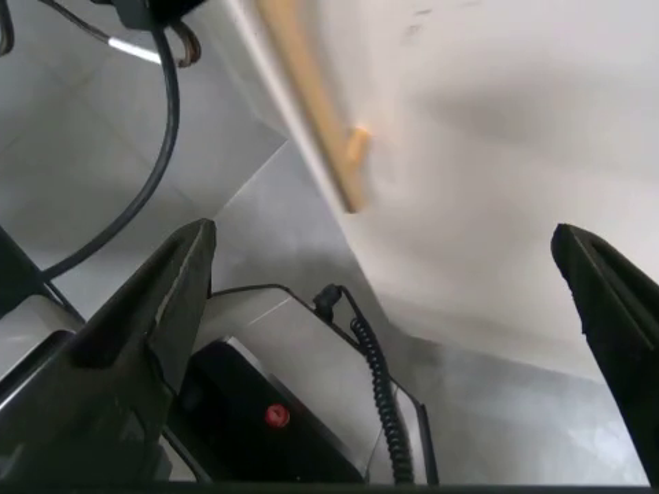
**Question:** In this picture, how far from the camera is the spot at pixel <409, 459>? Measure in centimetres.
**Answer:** About 59.7 cm.

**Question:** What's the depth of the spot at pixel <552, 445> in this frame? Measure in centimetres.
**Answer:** About 64.8 cm.

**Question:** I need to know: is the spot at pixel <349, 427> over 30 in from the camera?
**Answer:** No.

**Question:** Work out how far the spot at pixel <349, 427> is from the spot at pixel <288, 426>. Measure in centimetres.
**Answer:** About 8.3 cm.

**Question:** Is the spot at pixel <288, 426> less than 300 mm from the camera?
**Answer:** No.

